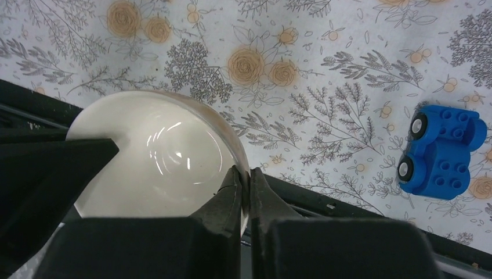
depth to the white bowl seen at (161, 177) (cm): 19
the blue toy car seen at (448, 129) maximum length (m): 0.09
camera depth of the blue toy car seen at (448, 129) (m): 0.25
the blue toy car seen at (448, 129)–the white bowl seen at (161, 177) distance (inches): 11
